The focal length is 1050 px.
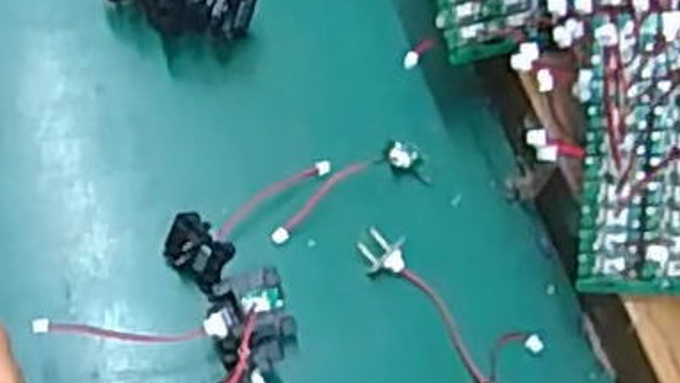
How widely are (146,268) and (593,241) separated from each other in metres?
0.141

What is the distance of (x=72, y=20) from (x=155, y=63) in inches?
1.59

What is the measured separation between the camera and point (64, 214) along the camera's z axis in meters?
0.358

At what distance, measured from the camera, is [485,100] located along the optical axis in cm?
40.2

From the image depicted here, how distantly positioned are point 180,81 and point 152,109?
1.8cm

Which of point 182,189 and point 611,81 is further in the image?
point 182,189

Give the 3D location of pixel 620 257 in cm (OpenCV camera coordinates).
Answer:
(8.2, 2.0, 33.1)

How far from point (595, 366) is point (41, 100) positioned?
214 millimetres

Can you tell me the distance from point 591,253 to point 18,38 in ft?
0.737

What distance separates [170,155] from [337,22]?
0.089 meters

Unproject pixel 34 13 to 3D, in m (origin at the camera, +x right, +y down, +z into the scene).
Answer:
(-0.121, -0.071, 0.407)

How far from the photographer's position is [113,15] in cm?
40.6

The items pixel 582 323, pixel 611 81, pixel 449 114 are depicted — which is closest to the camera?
pixel 611 81

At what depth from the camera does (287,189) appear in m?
0.370

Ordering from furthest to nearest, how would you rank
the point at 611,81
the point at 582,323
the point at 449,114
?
the point at 449,114
the point at 582,323
the point at 611,81

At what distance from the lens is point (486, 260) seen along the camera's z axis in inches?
14.54

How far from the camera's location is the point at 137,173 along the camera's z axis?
0.369 meters

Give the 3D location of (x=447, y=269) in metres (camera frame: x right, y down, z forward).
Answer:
(0.035, 0.027, 0.364)

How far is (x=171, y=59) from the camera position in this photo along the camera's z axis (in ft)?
1.310

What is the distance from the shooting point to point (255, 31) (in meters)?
0.409

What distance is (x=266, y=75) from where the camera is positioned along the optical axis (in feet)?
1.312

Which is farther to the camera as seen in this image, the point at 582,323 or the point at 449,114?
the point at 449,114
